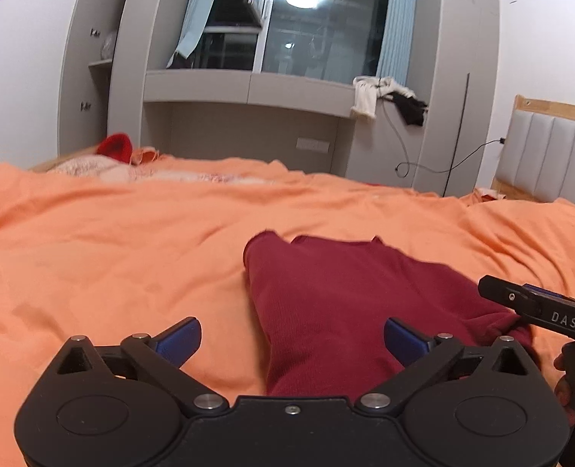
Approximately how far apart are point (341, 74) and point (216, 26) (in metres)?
1.16

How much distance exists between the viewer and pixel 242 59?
206.0 centimetres

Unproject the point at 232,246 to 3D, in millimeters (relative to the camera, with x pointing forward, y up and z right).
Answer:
(350, -16, -68)

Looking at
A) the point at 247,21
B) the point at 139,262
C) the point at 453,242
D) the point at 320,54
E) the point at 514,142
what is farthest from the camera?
the point at 320,54

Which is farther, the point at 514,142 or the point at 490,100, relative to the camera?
the point at 490,100

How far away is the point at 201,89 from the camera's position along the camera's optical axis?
1503 mm

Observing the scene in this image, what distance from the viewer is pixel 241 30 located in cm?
188.6

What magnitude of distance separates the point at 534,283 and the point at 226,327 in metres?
0.45

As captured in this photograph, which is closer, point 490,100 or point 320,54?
point 490,100

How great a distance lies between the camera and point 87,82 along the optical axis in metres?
1.41

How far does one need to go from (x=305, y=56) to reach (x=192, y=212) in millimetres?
2312

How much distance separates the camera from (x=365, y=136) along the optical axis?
64.45 inches

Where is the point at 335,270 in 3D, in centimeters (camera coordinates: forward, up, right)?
(26.5, -3.4, 4.4)

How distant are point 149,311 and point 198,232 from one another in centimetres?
16.9

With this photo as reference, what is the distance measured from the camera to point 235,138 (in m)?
2.09

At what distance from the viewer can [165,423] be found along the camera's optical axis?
0.05 meters

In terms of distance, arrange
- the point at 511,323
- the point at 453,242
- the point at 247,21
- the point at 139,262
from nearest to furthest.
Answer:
the point at 511,323, the point at 139,262, the point at 453,242, the point at 247,21

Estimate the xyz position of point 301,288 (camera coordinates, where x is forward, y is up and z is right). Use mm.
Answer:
(205, -40, 10)

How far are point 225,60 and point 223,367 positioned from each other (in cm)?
249.5

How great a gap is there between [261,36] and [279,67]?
0.34m

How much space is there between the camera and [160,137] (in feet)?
6.05

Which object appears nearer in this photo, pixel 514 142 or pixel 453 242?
pixel 453 242

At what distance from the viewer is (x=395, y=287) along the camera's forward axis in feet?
0.85
